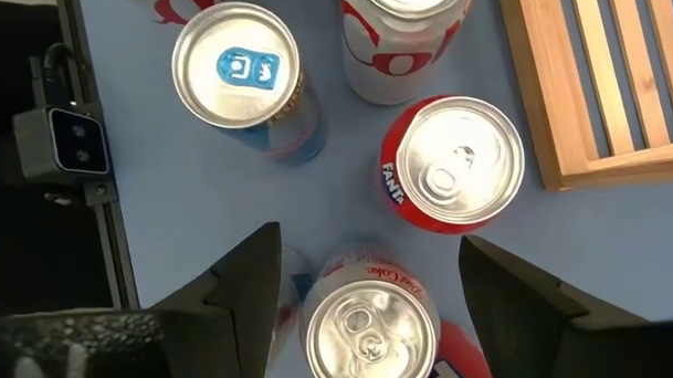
- Camera distance of the silver-topped Coke can at (x=368, y=332)?
(A) 6.9 cm
(B) 14.7 cm
- B
- How far does the point at (x=212, y=62) lie from the point of view of this shot?
(A) 14.7 cm
(B) 9.8 cm
- A
- Please tell me the depth of the point at (x=200, y=255) as seen from the camera.
(A) 27.8 cm
(B) 15.9 cm
- A
- Depth check: is the point at (x=219, y=13) in front of the point at (x=462, y=252) from the camera's point of view?
(A) Yes
(B) No
- B
- What depth would a depth sensor at the camera report for the point at (x=610, y=251)?
(A) 26.1 cm
(B) 15.1 cm
- A
- Which lies at a shorter distance from the camera: the point at (x=567, y=168) or the point at (x=168, y=254)?
(A) the point at (x=567, y=168)
(B) the point at (x=168, y=254)
- A
